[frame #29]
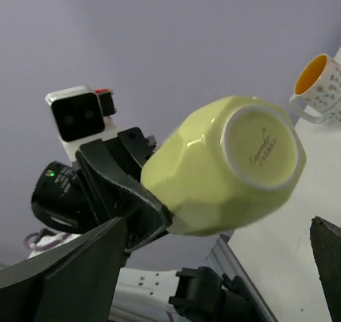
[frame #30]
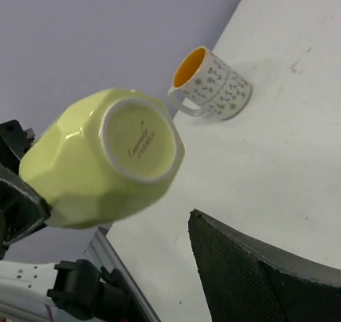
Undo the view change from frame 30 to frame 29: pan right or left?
Right
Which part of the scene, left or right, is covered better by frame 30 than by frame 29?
Right
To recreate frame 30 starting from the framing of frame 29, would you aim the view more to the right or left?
Right
